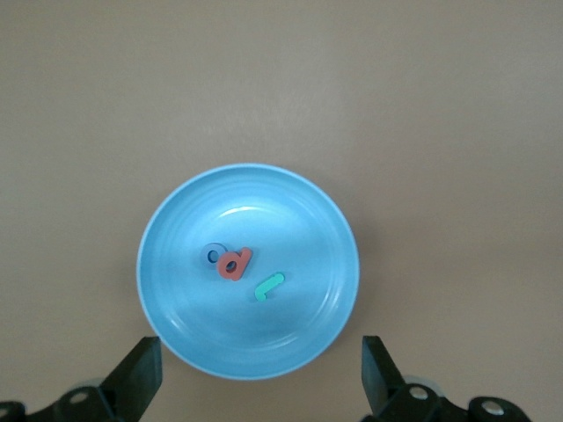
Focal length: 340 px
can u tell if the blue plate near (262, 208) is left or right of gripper left
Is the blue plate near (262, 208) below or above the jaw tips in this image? above
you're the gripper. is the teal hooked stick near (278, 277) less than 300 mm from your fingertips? yes
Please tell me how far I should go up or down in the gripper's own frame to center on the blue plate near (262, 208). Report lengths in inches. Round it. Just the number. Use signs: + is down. -2
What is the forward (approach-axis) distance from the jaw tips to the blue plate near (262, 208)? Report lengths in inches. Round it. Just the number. 6
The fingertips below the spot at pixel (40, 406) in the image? no
